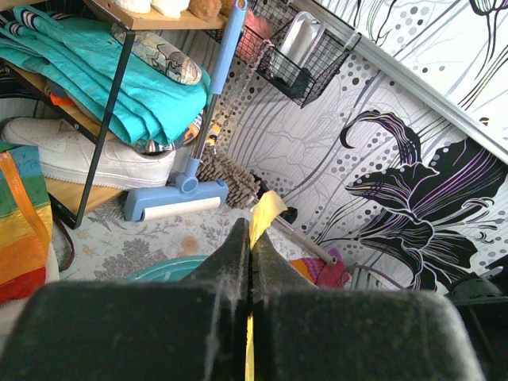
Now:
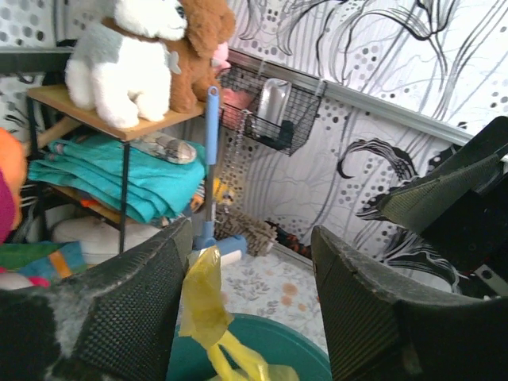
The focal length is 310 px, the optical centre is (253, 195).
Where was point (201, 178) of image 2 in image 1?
[201, 106]
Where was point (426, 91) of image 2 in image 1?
[462, 75]
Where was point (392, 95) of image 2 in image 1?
[425, 70]
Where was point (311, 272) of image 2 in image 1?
[286, 235]
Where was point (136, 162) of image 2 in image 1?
[129, 65]
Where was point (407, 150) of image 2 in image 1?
[419, 133]
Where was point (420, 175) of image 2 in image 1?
[423, 163]
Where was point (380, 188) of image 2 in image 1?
[378, 166]
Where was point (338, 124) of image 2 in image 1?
[357, 87]
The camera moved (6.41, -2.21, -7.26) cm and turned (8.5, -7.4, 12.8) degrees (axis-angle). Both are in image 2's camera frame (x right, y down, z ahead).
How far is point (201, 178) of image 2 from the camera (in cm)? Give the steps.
Same point in image 1: (201, 106)
Lens distortion: small
Without the rotation = (201, 106) rotated by (-8.5, 7.4, -12.8) degrees = (230, 163)
Shift in x = 230 - 201 = 29 px
Pixels from centre = 230 - 253 = -23 px
Depth = (focal length · move right - pixels from centre · move ahead) / shift = (310 · 6.41 - (-23) · (-7.26)) / 29 = (1987.1 - 166.98) / 29 = 1820.12 / 29 = 62.8 cm
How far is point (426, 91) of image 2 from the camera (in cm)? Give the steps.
Same point in image 1: (462, 75)
Lens distortion: small
Without the rotation = (462, 75) rotated by (-8.5, 7.4, -12.8) degrees = (482, 68)
Shift in x = 482 - 426 = 56 px
Pixels from centre = 482 - 253 = 229 px
Depth = (focal length · move right - pixels from centre · move ahead) / shift = (310 · 6.41 - 229 · (-7.26)) / 56 = (1987.1 - (-1662.54)) / 56 = 3649.64 / 56 = 65.2 cm
